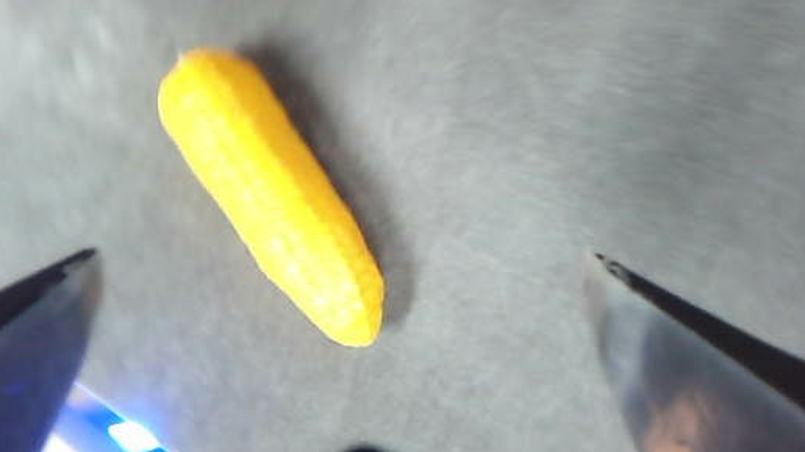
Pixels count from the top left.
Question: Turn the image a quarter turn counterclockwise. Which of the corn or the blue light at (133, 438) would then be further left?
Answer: the corn

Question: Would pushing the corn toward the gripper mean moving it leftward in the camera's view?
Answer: no

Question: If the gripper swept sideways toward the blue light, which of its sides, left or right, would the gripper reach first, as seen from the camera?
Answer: right

